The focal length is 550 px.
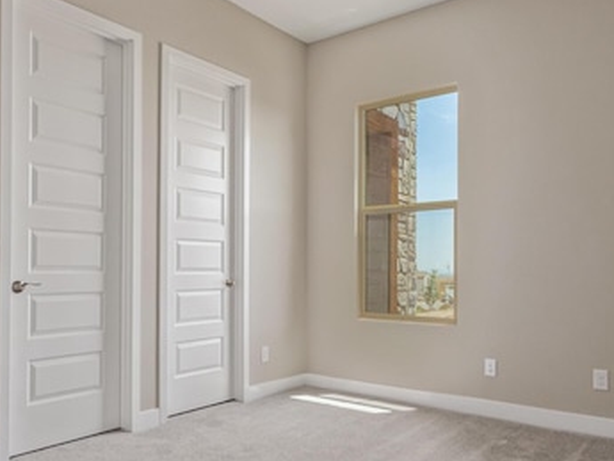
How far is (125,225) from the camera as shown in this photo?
132 inches

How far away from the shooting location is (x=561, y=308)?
3534mm

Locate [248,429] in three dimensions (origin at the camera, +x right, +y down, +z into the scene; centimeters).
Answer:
(-37, 126, 339)

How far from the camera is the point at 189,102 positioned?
391 centimetres

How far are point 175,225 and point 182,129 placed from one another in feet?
2.22

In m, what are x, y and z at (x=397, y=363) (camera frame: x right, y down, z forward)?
(0.70, 1.04, 4.24)

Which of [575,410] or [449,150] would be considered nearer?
[575,410]

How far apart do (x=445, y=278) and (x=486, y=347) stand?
0.57m

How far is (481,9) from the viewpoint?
13.1ft

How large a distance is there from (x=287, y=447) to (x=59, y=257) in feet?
5.53

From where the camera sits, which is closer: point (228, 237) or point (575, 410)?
point (575, 410)

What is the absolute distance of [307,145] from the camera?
4903 millimetres

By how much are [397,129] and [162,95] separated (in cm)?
185

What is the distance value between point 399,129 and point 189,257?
6.33 feet

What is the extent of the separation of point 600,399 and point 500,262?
1.03 m

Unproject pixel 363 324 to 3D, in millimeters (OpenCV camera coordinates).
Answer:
(460, 773, 4455)

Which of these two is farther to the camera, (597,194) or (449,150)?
(449,150)

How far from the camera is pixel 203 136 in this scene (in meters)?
4.02

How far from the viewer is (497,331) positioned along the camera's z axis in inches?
149

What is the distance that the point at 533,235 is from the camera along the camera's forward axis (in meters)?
3.68

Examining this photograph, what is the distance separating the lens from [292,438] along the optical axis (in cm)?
322
